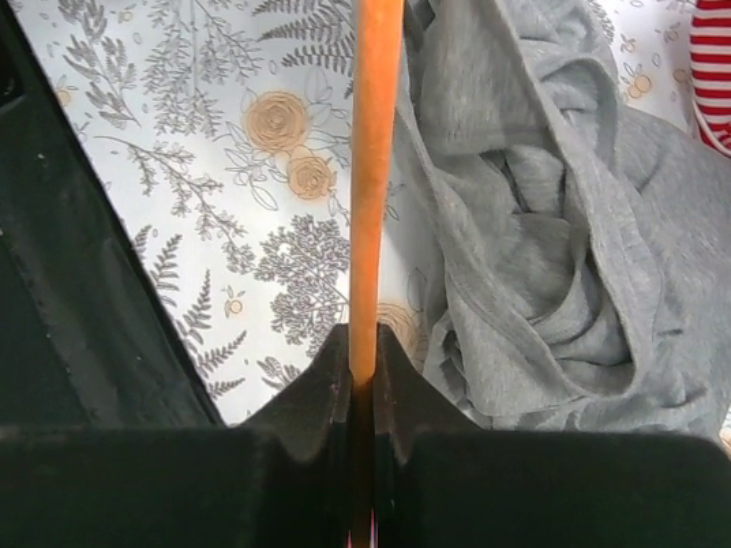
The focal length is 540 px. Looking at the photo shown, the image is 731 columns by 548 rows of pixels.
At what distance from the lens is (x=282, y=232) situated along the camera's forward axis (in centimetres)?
32.6

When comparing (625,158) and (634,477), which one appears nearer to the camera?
(634,477)

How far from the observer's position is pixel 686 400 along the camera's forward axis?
0.873ft

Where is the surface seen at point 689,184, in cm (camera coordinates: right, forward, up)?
(18.3, 29.8, 5.0)

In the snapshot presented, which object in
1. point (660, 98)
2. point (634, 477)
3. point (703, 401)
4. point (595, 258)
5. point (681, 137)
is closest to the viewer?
point (634, 477)

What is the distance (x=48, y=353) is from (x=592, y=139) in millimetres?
337

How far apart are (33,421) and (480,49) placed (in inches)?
12.88

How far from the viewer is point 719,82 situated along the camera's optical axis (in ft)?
0.962

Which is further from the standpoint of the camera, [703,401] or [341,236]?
[341,236]

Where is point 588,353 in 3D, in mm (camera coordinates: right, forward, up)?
(103, 245, -37)

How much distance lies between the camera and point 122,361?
0.323m

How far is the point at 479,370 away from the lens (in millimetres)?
264

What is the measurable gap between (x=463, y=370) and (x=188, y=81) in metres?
0.243

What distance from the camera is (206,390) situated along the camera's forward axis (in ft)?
1.052

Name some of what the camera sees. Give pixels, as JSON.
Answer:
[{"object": "hanger", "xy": [377, 139]}]

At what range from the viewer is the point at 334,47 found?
33.5cm

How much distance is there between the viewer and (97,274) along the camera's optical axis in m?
0.328

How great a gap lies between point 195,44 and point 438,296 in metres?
0.220
